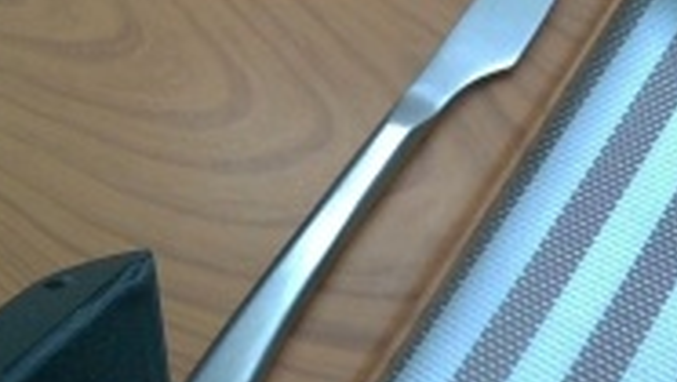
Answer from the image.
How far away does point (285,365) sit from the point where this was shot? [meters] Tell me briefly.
From where the picture was taken, point (285,365) is about 0.195 m away.

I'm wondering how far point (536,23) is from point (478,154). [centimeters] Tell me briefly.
Point (478,154) and point (536,23) are 4.3 cm apart.

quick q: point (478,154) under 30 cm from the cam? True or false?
True.

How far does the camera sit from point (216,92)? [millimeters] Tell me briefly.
Measured from the camera, point (216,92) is 239 mm away.

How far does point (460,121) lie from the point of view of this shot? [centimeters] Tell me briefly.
The distance from the camera to point (460,121) is 21.5 cm.

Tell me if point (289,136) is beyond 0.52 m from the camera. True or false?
False.

